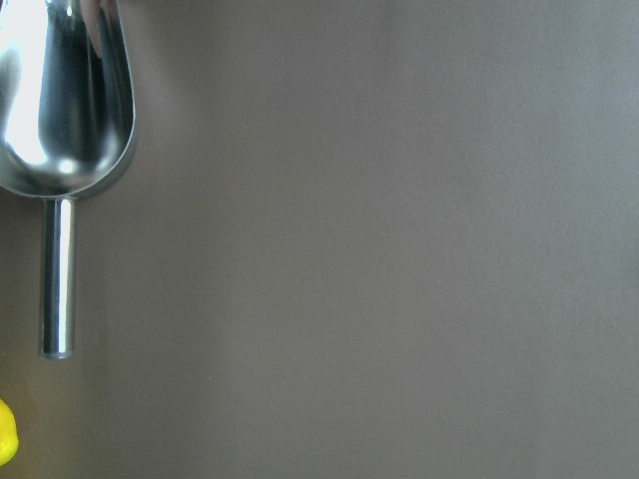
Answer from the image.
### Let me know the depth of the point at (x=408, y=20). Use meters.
0.330 meters

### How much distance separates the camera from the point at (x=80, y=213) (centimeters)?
32.8 centimeters

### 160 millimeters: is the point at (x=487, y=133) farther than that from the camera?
yes

